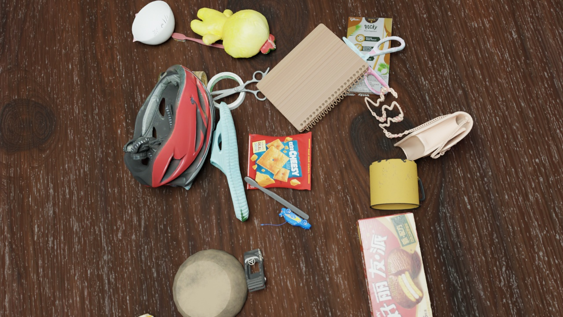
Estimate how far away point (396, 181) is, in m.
0.796
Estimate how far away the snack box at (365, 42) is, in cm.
94.3
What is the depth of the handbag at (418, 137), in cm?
81.7
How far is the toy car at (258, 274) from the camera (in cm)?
85.3
